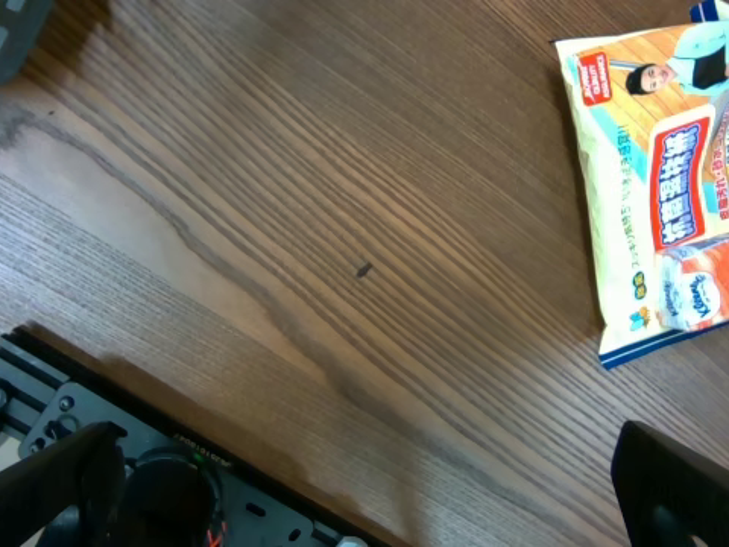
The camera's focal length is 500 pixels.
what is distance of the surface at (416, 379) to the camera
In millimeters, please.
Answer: 362mm
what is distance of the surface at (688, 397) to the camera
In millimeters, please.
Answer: 383mm
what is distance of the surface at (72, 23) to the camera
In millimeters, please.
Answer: 298mm
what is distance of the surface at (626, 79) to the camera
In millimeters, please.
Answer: 286mm
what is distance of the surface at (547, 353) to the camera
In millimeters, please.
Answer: 366mm
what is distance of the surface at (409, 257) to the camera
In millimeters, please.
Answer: 343mm
